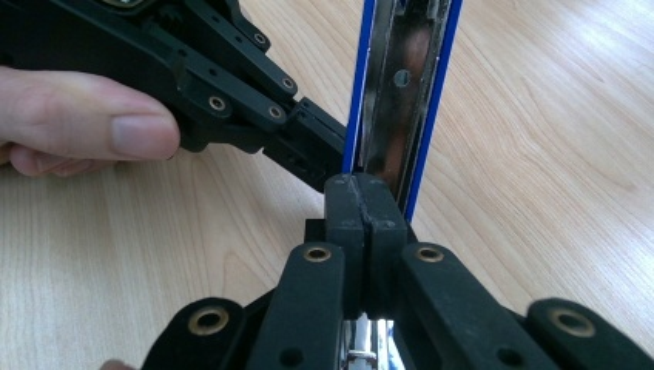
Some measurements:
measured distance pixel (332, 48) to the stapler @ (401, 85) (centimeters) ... 16
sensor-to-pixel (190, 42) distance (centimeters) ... 12
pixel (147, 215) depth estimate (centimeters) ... 16
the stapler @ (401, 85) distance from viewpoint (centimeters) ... 9
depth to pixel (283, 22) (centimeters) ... 25
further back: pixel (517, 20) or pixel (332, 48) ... pixel (517, 20)
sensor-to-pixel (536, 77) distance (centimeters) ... 24
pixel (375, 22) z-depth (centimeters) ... 8
